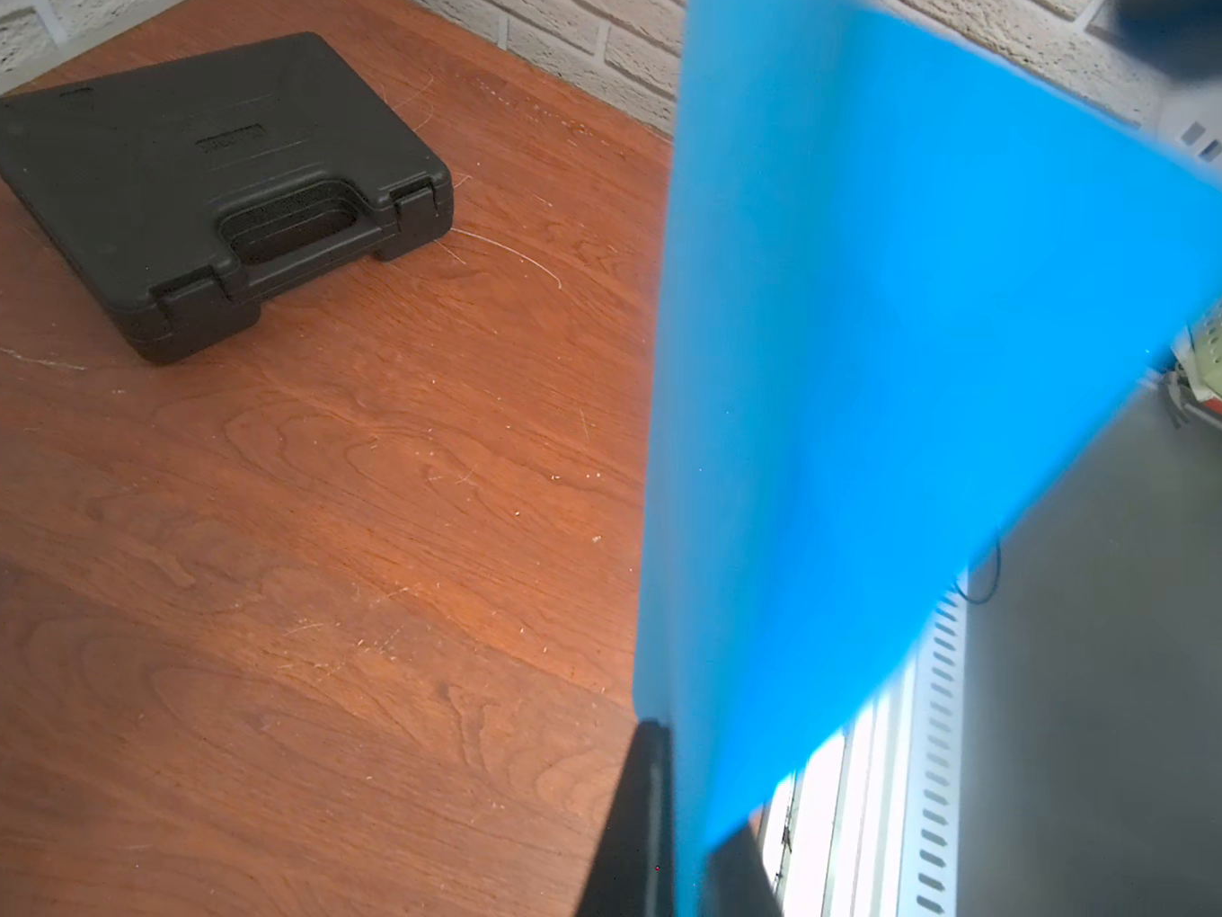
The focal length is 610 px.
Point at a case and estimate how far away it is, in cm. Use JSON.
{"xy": [202, 182], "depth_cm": 40.2}
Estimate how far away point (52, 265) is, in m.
0.40
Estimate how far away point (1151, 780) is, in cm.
46.6
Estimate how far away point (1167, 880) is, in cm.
43.3
